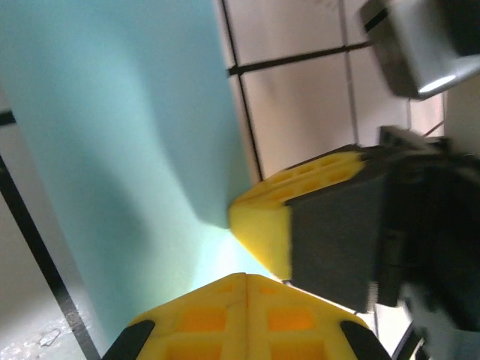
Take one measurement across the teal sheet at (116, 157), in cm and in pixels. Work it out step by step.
Physical size ≈ 8.2 cm
Edge pixels: (40, 174), (238, 132)
Size in the image = √((238 - 40)² + (174 - 132)²) = 202 px
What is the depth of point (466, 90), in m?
0.117
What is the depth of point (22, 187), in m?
0.089
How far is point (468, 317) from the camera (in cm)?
8.9
